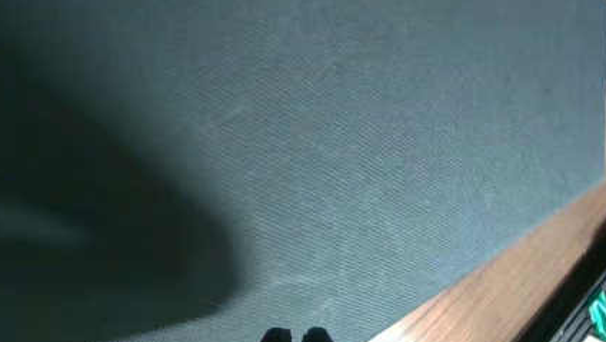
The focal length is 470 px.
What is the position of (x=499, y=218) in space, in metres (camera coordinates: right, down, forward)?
(0.060, 0.014, 0.143)

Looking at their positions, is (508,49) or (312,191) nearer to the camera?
(312,191)

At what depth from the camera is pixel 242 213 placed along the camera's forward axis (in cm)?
9.8

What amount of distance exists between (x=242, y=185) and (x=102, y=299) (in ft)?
0.115

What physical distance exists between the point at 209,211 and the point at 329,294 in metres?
0.039

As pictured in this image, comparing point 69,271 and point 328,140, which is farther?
point 328,140

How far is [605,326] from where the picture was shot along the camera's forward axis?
0.417m

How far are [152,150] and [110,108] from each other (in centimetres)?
1.1

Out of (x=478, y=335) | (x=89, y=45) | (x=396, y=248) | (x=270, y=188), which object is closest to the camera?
(x=89, y=45)

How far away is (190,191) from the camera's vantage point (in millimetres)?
92

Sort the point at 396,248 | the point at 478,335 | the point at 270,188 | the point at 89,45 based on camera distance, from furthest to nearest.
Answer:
the point at 478,335, the point at 396,248, the point at 270,188, the point at 89,45

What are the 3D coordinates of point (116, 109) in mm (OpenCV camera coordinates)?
(-33, -11, 82)

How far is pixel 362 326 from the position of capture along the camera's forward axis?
12.1cm

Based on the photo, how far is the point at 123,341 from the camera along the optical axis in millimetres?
89

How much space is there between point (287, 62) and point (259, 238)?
1.50 inches

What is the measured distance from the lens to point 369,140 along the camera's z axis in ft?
0.372

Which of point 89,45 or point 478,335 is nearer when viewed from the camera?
point 89,45

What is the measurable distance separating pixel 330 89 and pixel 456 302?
0.883 feet

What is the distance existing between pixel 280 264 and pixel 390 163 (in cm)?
3.8

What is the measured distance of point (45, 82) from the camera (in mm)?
76

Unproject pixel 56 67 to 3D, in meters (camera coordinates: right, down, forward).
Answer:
(-0.041, -0.017, 0.077)

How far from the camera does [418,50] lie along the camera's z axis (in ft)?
0.380

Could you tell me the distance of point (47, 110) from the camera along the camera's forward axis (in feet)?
0.252
